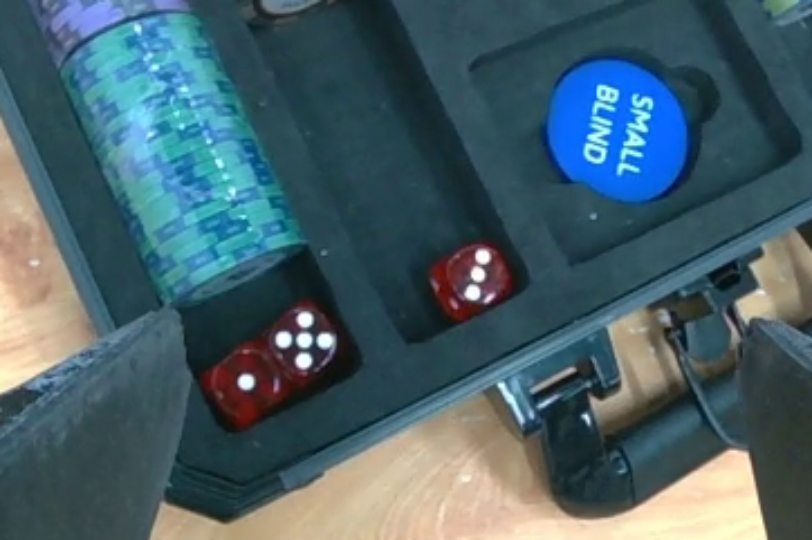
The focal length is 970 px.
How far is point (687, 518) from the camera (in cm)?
31.9
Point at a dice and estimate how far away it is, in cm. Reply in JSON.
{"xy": [469, 281], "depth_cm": 27.0}
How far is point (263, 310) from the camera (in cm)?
26.2
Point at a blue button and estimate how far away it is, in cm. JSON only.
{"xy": [615, 119], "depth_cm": 30.8}
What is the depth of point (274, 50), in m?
0.289
